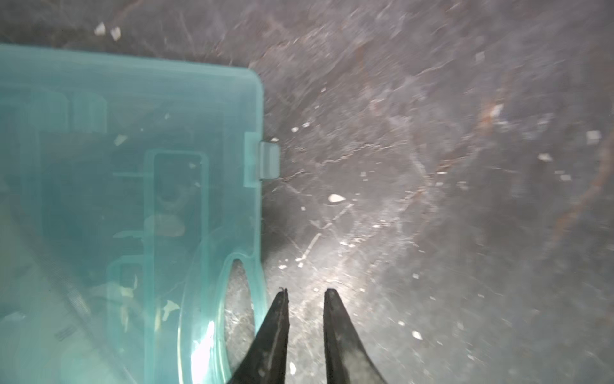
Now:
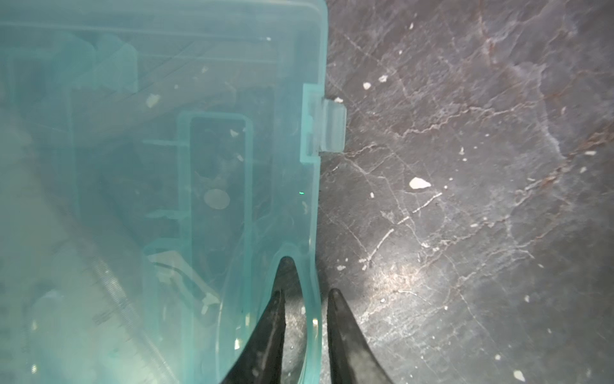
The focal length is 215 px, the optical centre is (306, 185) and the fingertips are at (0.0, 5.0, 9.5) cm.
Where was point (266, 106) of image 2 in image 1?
[218, 144]
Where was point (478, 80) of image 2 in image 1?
[369, 126]
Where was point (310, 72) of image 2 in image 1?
[250, 122]
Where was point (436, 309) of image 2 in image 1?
[356, 292]
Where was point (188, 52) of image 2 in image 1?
[152, 103]
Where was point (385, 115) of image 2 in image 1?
[309, 150]
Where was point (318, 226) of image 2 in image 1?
[262, 235]
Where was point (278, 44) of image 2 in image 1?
[225, 102]
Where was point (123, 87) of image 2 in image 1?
[93, 129]
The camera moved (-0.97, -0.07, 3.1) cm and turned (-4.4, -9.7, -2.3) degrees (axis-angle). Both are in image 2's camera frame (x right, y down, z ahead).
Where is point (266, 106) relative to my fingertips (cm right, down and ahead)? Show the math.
Match in image 1: (218, 144)
Lens distortion: small
Without the rotation = (218, 144) rotated by (4.4, 9.7, 2.3) degrees = (259, 126)
Parallax in y = 126 - 106 = 20 px
Pixels from centre = 126 - 185 = -59 px
Depth = (focal length * move down - pixels from centre * move ahead) / parallax = (215 * (-0.07) - (-59) * 3.1) / 20 = (-15.05 - (-182.9)) / 20 = 167.85 / 20 = 8.4 cm
Right of the camera: about -1.6 cm
Down from the camera: about -2.9 cm
Offset = (right, down, depth) - fingertips = (-1.6, -2.9, 8.4) - (0.0, 5.0, 9.5) = (-1.6, -7.9, -1.1) cm
Would closing now pinch that exact spot? no
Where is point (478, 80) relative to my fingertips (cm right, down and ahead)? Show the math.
Match in image 1: (369, 126)
Lens distortion: small
Without the rotation = (369, 126) rotated by (4.4, 9.7, 2.3) degrees = (416, 107)
Parallax in x = 416 - 478 = -62 px
Pixels from centre = 416 - 306 = 110 px
Depth = (focal length * move right - pixels from centre * move ahead) / parallax = (215 * (-0.97) - 110 * 3.1) / (-62) = (-208.55 - 341) / (-62) = -549.55 / (-62) = 8.9 cm
Right of the camera: about 7.1 cm
Down from the camera: about -4.1 cm
Offset = (right, down, depth) - fingertips = (7.1, -4.1, 8.9) - (0.0, 5.0, 9.5) = (7.1, -9.1, -0.6) cm
Would closing now pinch that exact spot? no
